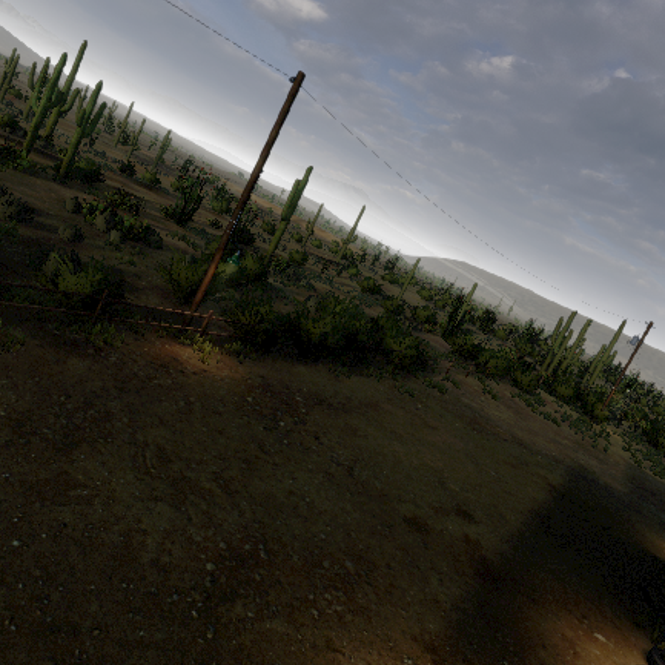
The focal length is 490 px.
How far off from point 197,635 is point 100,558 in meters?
1.39

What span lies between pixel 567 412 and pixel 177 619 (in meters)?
32.8

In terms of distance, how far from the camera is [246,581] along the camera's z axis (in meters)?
6.64

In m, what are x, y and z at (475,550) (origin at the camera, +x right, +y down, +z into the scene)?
(2.75, 4.10, 9.89)

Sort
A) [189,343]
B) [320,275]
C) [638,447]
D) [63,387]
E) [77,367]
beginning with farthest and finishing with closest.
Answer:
[320,275] → [638,447] → [189,343] → [77,367] → [63,387]

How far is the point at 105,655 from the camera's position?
5076mm

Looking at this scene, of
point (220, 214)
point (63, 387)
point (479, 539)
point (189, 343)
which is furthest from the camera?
point (220, 214)

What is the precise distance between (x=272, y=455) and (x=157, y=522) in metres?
3.10

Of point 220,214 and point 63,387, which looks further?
point 220,214

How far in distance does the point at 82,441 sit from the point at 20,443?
31.2 inches

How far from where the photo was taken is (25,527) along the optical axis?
591cm

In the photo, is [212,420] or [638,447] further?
[638,447]

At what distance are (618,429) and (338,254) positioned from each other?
150ft

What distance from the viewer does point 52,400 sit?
8.35m

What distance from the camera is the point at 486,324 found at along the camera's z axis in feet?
232

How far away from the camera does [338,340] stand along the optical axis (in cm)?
1661

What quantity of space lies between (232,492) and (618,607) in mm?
8299

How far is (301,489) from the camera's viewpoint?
355 inches

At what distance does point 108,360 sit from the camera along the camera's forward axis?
10.5 metres

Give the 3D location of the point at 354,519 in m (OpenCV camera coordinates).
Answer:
(0.39, 3.16, 8.91)

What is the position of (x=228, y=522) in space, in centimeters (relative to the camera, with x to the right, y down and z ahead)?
(-146, 264, 739)

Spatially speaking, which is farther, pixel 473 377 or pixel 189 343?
pixel 473 377

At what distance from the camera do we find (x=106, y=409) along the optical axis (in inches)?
342
